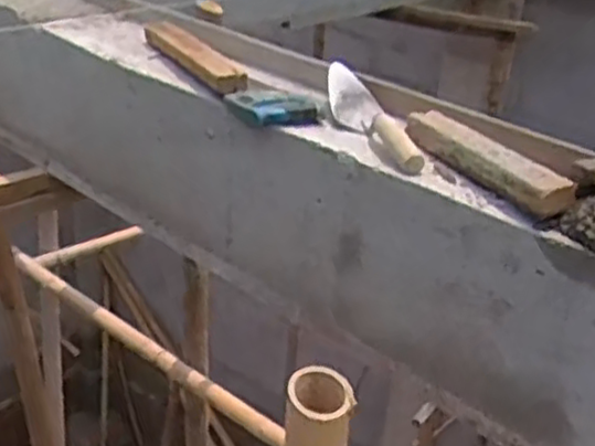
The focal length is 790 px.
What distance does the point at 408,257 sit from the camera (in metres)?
1.13

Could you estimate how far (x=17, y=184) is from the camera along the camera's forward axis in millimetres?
1723

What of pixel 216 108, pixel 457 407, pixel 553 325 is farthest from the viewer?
pixel 216 108

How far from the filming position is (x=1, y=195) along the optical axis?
5.591 feet

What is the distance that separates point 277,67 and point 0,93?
71.5 centimetres

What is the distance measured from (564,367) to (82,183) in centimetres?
107.4

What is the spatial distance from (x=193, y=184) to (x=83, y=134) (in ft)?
1.03

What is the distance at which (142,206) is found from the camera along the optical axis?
154.6 centimetres

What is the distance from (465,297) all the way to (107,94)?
31.22 inches

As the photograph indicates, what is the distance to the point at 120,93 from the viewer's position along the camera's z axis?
1.47 m

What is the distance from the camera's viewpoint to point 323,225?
124.6 centimetres

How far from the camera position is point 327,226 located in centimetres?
124.1

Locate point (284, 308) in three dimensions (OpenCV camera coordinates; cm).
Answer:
(-2.3, 14.8, 137.3)

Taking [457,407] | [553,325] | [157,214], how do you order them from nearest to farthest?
1. [553,325]
2. [457,407]
3. [157,214]

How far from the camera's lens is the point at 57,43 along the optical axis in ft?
5.16

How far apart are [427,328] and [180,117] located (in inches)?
22.52

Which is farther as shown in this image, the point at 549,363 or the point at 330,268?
the point at 330,268

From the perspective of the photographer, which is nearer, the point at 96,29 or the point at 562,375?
the point at 562,375

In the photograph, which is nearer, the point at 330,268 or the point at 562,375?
the point at 562,375

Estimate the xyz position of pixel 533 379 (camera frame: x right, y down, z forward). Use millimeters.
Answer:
(312, 206, 1041)

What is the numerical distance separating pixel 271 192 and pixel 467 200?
0.36 m

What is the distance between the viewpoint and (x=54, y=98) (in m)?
1.64

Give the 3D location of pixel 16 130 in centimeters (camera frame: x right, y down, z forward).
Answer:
(-62.7, -20.5, 179.4)
